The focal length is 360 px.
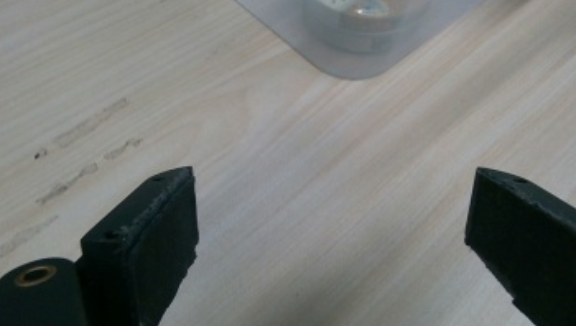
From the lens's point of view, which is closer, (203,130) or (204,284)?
(204,284)

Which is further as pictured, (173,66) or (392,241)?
(173,66)

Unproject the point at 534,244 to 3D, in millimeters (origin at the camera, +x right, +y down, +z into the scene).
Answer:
(51, 17, 72)

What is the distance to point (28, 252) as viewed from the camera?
0.151m

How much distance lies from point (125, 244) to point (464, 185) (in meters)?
0.147

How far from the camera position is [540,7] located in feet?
0.710

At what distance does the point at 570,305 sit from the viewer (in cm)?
6.4

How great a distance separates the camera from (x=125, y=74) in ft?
0.644

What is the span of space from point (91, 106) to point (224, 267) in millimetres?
112

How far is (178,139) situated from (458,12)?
0.598ft

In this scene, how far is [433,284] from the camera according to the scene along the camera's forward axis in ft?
0.463

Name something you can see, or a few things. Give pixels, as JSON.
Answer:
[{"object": "clear wall", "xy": [359, 0]}]

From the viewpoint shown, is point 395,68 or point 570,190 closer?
point 570,190

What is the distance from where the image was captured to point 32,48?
8.15 inches

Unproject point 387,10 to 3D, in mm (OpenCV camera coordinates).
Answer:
(52, -80, 184)

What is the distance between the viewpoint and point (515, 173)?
164 mm

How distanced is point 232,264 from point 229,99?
0.085m

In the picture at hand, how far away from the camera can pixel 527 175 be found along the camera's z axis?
6.41 inches
